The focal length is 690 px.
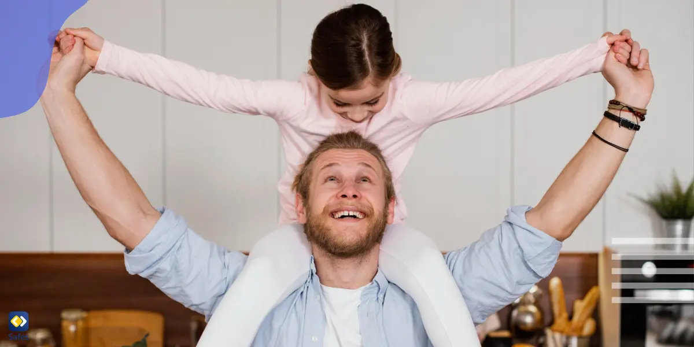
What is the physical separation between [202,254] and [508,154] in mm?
1701

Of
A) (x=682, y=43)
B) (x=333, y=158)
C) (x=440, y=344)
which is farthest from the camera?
(x=682, y=43)

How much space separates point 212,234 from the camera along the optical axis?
9.41 feet

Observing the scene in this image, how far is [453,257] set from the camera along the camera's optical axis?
61.6 inches

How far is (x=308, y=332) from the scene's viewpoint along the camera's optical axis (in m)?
1.48

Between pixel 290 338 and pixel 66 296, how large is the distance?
1831 millimetres

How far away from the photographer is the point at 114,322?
9.53 feet

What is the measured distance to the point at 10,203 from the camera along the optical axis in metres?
2.88

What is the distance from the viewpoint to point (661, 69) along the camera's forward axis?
9.33ft

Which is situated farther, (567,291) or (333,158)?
(567,291)

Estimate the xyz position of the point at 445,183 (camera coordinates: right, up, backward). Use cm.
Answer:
(41, -4, -286)

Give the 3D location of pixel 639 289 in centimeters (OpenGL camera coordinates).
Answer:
(111, -44, -261)

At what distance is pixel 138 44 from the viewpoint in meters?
2.84

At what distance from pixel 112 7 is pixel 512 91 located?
1.91 m

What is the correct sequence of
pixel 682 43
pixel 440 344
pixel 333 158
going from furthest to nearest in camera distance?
pixel 682 43 → pixel 333 158 → pixel 440 344

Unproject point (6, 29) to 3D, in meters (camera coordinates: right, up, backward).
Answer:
(-0.83, 0.35, -1.69)

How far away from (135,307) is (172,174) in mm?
616

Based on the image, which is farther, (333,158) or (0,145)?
(0,145)

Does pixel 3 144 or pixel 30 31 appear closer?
pixel 30 31

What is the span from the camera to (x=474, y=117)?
2838 millimetres

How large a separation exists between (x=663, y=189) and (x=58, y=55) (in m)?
2.38

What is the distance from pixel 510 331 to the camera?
112 inches

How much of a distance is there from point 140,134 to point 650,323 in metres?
2.14
